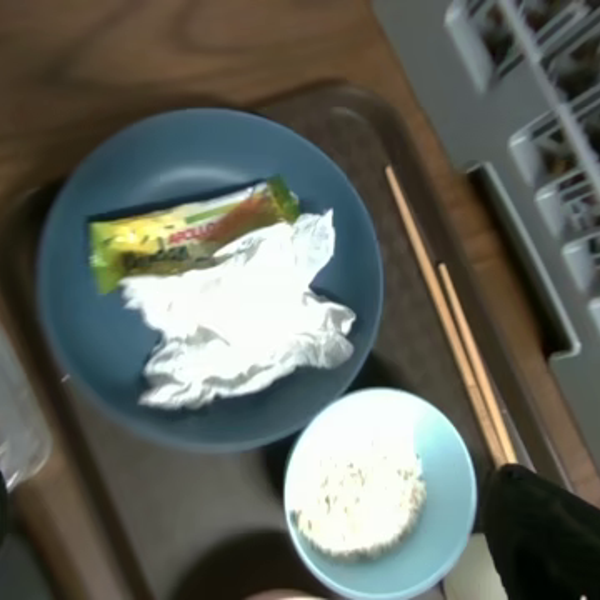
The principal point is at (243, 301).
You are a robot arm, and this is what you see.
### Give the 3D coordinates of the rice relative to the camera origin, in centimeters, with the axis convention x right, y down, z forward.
7.5, 12.6, 34.5

